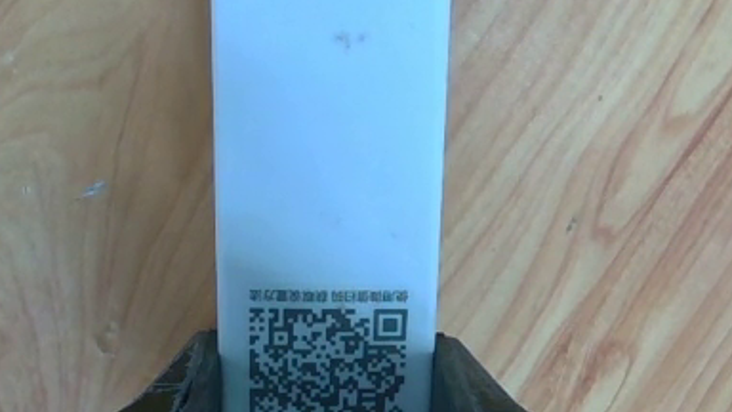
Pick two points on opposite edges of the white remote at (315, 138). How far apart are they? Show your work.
Real span ≈ 3.4 cm
Edges: (214, 138), (443, 138)
Apparent span = 443 - 214 = 229 px
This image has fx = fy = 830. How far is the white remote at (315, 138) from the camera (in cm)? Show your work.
Depth = focal length * real span / apparent span = 830 * 3.4 / 229 = 12.3 cm
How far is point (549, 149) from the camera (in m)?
0.153
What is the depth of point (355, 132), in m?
0.124
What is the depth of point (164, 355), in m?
0.152
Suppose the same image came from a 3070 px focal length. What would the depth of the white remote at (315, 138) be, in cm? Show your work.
Depth = focal length * real span / apparent span = 3070 * 3.4 / 229 = 45.6 cm
